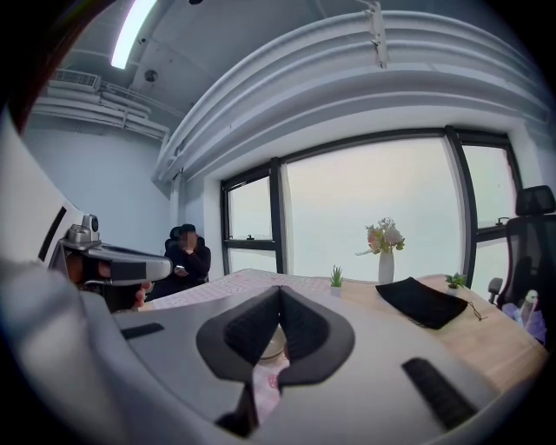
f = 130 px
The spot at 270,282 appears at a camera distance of 75.8 cm.
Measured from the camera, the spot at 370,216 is 92.6 cm away.
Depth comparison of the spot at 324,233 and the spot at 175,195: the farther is the spot at 175,195.
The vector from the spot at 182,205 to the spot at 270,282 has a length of 205.9 cm.
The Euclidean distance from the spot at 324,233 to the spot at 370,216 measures 40.8 cm.
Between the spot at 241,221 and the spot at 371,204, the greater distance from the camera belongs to the spot at 241,221.
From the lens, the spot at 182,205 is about 189.5 cm away.
